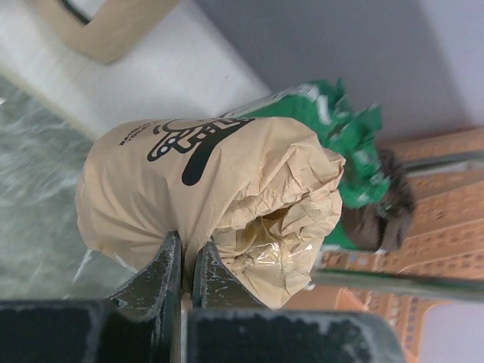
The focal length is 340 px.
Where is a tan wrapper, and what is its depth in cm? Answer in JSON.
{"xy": [208, 187], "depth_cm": 13.0}
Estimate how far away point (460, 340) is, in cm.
62.5
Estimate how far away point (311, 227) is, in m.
0.161
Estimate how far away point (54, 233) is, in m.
0.319
